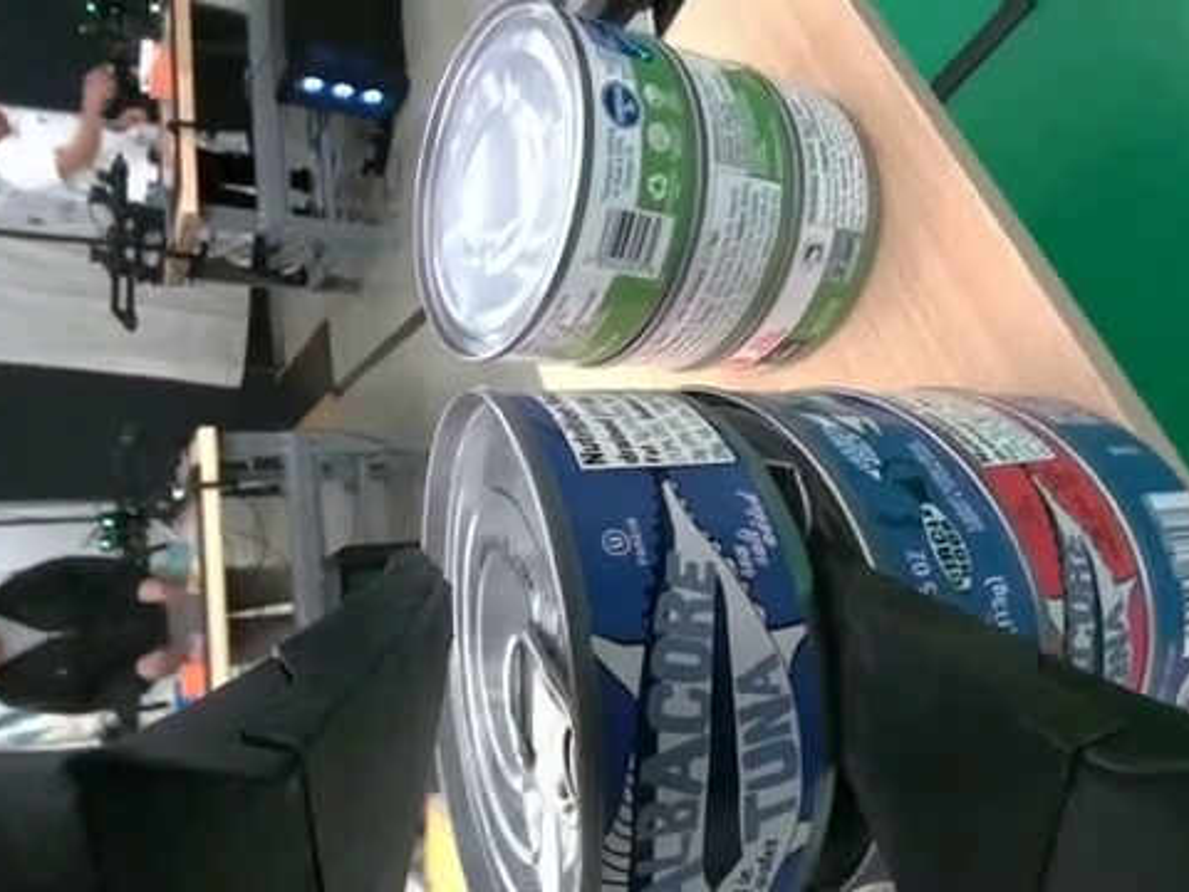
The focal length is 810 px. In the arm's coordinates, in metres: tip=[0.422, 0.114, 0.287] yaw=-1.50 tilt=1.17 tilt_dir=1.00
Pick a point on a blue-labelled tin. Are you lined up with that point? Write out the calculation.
Blue-labelled tin: pixel (1167, 521)
Spot straight below the gripper: (624, 593)
Offset right in the picture ~ 0.024 m
Offset up in the picture ~ 0.012 m
Picture right, in the arm's axes = (cos(yaw), sin(yaw)) = (cos(-1.50), sin(-1.50)) = (0.071, -0.997)
Picture up, in the arm's axes = (-sin(yaw), cos(yaw)) = (0.997, 0.071)
Move = offset right * picture right + offset up * picture up = 0.024 * (0.071, -0.997) + 0.012 * (0.997, 0.071) = (0.014, -0.023) m
Target = tip + move = (0.422, 0.114) + (0.014, -0.023) = (0.436, 0.091) m
Length of the move = sqrt(0.014**2 + (-0.023)**2) = 0.027 m
Lined up (within 0.02 m)? 0.027 >= 0.02, so no
